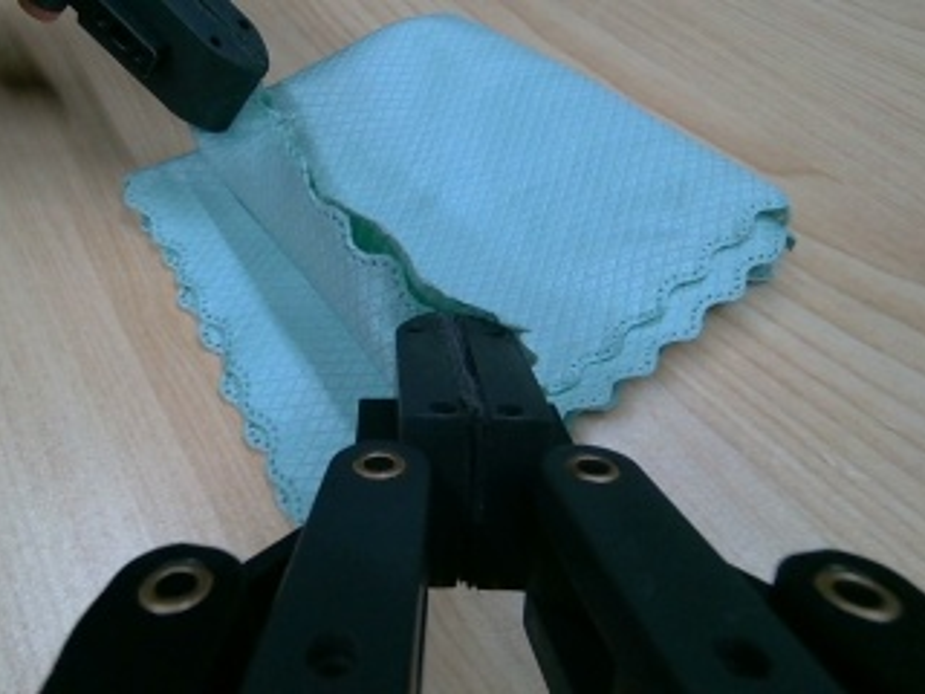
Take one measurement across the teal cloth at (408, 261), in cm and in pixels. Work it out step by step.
Physical size: about 11.4 cm
Edge pixels: (221, 355), (671, 130)
Size in pixels = sqrt((671 - 221)^2 + (355 - 130)^2) = 503 px
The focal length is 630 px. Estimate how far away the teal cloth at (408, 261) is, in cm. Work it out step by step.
Depth = focal length * physical size / size in pixels = 630 * 11.4 / 503 = 14.3 cm
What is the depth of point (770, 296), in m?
0.14
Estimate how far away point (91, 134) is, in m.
0.18
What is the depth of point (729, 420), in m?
0.13
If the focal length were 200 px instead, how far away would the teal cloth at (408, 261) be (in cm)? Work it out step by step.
Depth = focal length * physical size / size in pixels = 200 * 11.4 / 503 = 4.5 cm
